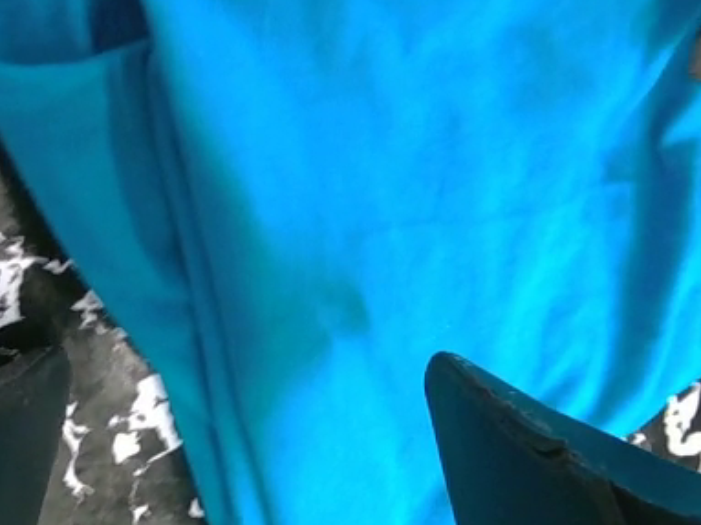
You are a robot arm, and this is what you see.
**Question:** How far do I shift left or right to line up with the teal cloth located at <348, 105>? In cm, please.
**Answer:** The sideways correction needed to align the end effector with the teal cloth located at <348, 105> is 2.1 centimeters right.

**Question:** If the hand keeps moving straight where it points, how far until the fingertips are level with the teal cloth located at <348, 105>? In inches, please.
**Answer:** Along where the gripper points, the separation between its tips and the teal cloth located at <348, 105> is 1.5 inches.

